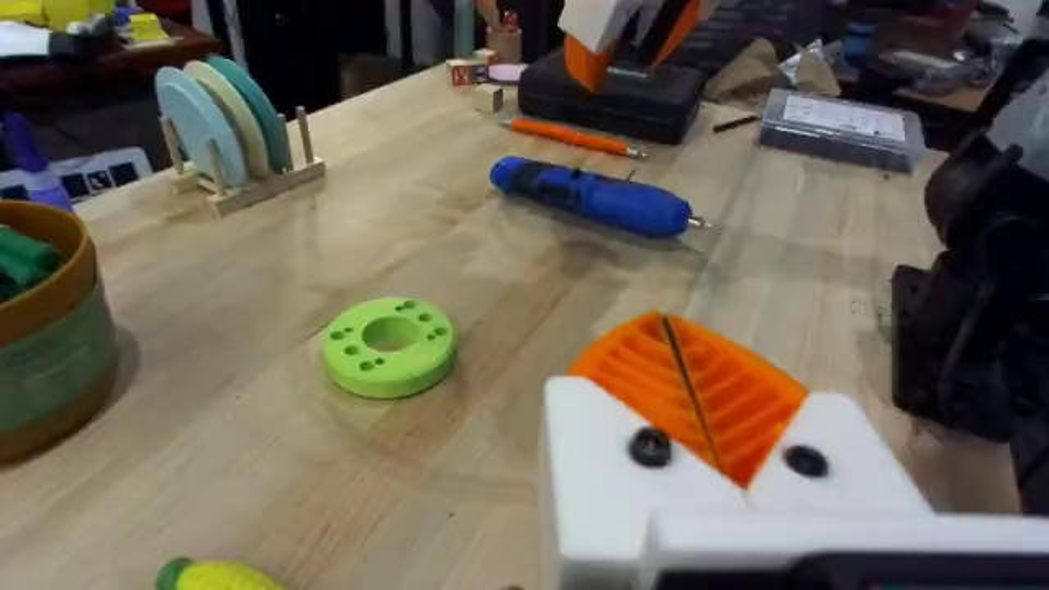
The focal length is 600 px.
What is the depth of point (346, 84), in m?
2.388
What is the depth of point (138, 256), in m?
0.499
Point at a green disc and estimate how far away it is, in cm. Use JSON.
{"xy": [387, 353], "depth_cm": 39.3}
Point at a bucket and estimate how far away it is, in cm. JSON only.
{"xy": [56, 322], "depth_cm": 31.2}
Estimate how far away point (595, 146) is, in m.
0.742
